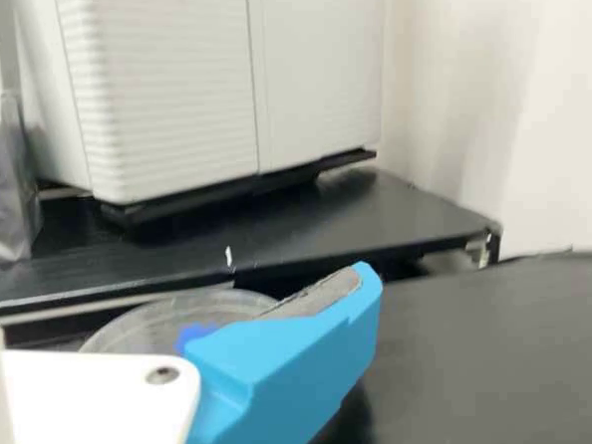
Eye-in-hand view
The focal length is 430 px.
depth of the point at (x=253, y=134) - 14.5 inches
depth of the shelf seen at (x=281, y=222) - 14.3 inches
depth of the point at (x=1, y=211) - 12.3 inches
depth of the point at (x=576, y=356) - 6.9 inches
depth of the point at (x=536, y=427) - 5.7 inches
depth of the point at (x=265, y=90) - 14.5 inches
